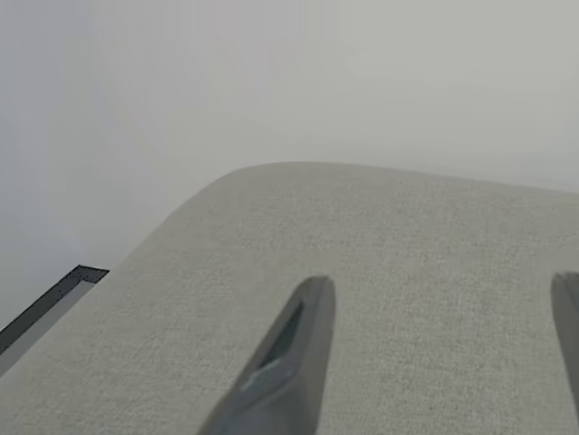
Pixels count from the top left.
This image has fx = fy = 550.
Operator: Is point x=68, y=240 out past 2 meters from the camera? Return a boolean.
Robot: False
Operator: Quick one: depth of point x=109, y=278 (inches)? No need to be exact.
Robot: 17 inches.
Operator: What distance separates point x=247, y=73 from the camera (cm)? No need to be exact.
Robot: 69 centimeters.
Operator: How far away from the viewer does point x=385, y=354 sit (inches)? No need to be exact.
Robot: 12 inches.
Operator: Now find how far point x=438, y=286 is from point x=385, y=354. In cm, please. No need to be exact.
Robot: 7 centimeters.
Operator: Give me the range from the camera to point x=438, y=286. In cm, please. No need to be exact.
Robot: 35 centimeters.
